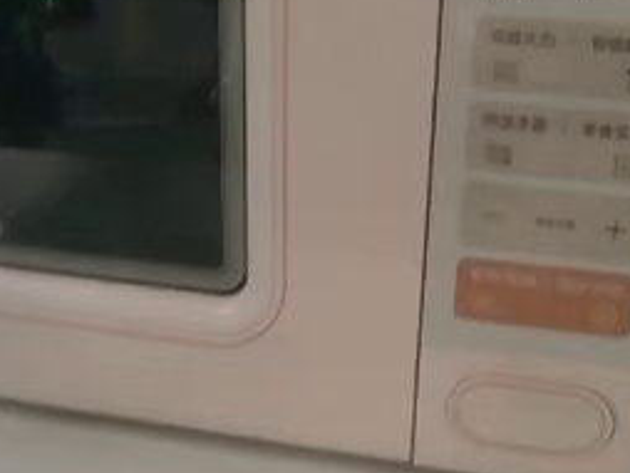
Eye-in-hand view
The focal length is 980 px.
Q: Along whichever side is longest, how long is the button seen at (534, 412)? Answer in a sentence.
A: The object referred to as the button seen at (534, 412) is roughly 2.2 in long.
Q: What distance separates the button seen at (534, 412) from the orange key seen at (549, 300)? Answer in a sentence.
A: Measured point to point, the button seen at (534, 412) and the orange key seen at (549, 300) are 1.7 in apart.
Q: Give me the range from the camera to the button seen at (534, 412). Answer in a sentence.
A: The camera depth at the button seen at (534, 412) is 13.3 in.
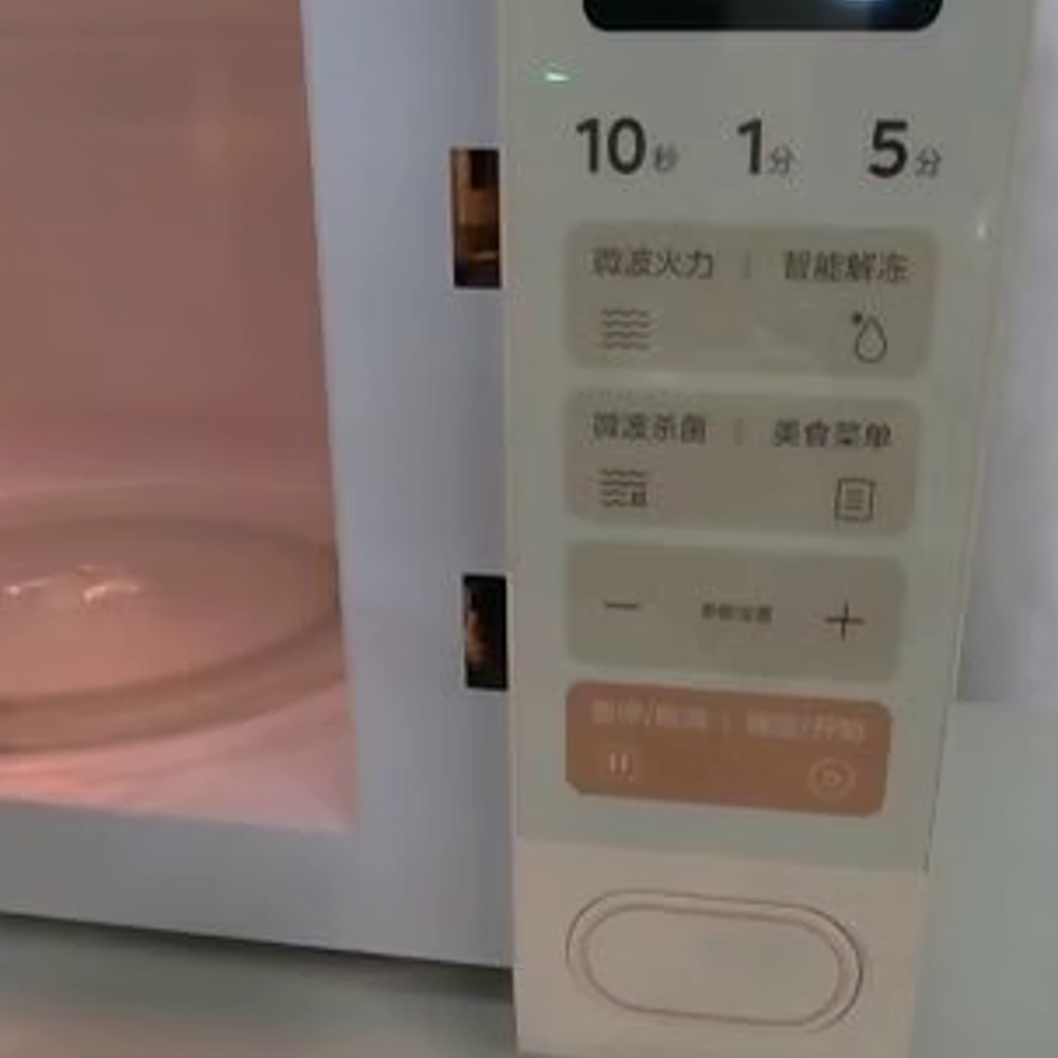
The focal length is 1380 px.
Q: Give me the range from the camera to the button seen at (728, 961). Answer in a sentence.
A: The camera depth at the button seen at (728, 961) is 10.6 in.
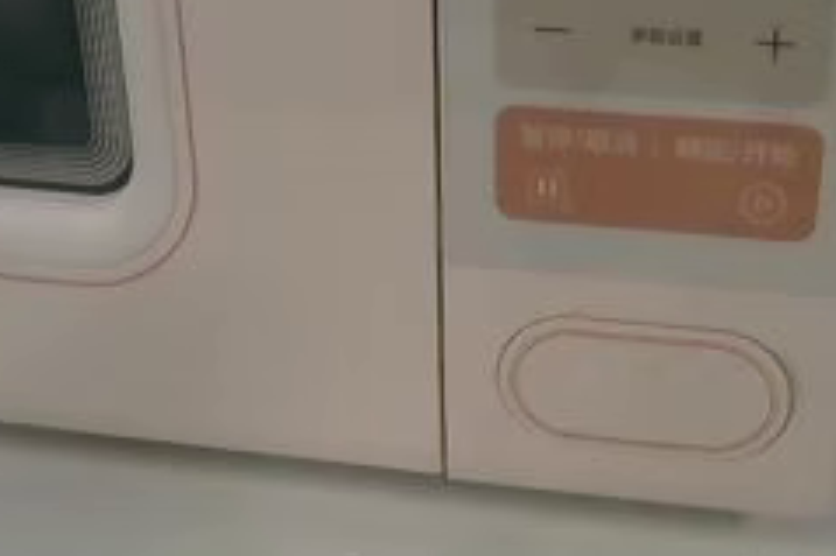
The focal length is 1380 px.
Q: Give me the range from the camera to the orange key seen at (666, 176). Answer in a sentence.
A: The camera depth at the orange key seen at (666, 176) is 9.8 in.
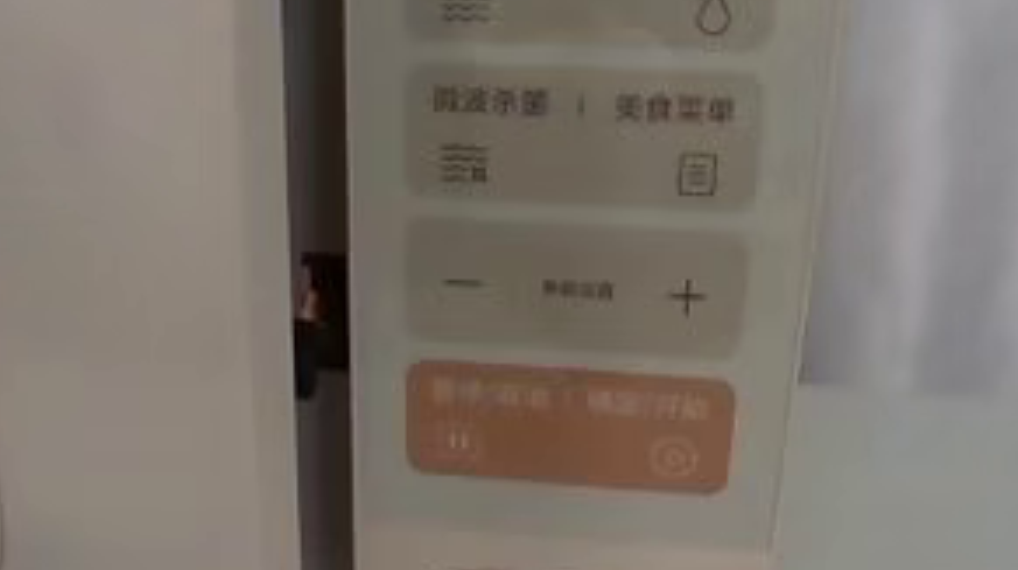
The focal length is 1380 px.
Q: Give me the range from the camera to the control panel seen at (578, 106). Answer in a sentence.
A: The camera depth at the control panel seen at (578, 106) is 8.8 in.
